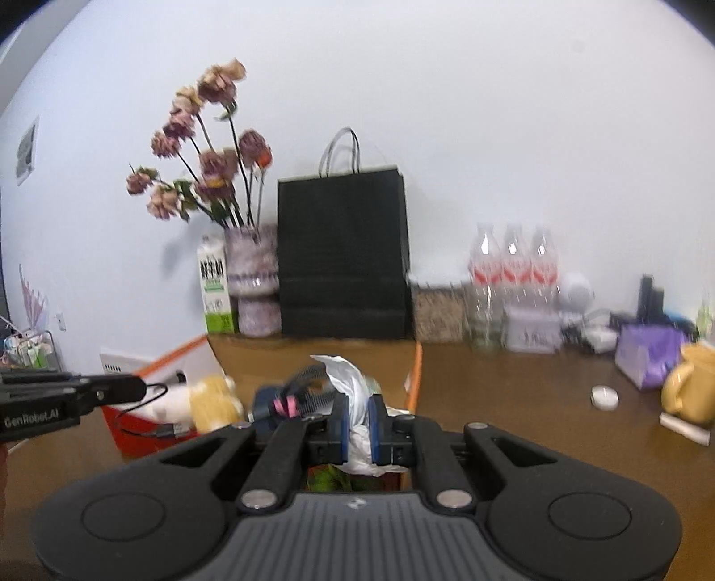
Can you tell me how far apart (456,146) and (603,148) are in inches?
13.57

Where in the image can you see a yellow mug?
(691, 393)

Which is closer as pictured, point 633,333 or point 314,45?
point 633,333

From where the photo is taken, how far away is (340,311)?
636 mm

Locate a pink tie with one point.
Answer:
(286, 405)

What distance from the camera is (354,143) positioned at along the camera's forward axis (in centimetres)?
64.5

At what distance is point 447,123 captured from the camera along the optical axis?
584 millimetres

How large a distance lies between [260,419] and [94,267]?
3.817 ft

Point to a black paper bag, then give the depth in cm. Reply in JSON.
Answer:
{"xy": [342, 255], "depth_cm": 61.1}

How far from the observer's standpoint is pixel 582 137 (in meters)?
0.508

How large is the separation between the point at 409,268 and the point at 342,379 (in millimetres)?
569

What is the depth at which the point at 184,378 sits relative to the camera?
0.417 m

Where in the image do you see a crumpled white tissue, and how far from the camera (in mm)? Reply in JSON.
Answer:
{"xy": [346, 380], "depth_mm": 141}

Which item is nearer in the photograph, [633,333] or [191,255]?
[633,333]

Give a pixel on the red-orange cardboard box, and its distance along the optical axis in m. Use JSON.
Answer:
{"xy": [418, 367], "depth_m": 0.345}

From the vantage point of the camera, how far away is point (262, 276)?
0.664 metres

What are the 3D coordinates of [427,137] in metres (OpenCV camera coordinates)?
(0.144, -0.384, 0.605)

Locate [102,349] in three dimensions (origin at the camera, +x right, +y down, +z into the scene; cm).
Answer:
(-106.0, 11.2, 107.3)

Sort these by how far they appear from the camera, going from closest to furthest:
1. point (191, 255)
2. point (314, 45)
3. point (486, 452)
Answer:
point (486, 452)
point (314, 45)
point (191, 255)

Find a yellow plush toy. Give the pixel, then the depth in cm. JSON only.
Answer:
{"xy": [215, 402], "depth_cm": 32.1}

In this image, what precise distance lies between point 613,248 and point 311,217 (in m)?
0.652

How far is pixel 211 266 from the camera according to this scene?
2.315ft

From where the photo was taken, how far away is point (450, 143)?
0.596 metres
